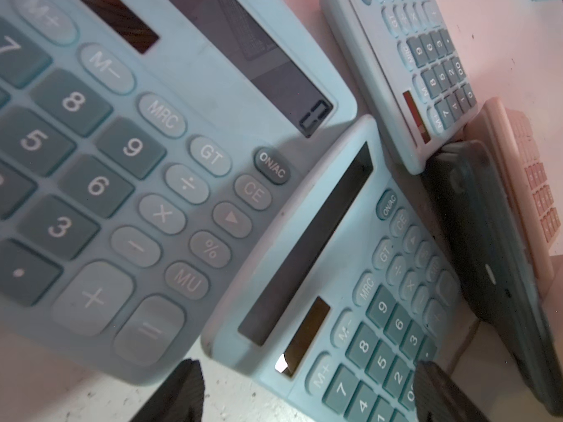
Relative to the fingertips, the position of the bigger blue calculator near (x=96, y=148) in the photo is higher.
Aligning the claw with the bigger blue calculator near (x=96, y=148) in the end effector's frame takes 8.1 cm to the left and 6.5 cm up.
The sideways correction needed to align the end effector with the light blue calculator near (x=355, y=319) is 1.6 cm to the right.
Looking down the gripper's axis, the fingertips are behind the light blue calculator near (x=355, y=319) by 4.1 cm.
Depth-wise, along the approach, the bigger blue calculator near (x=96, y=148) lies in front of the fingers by 3.7 cm.
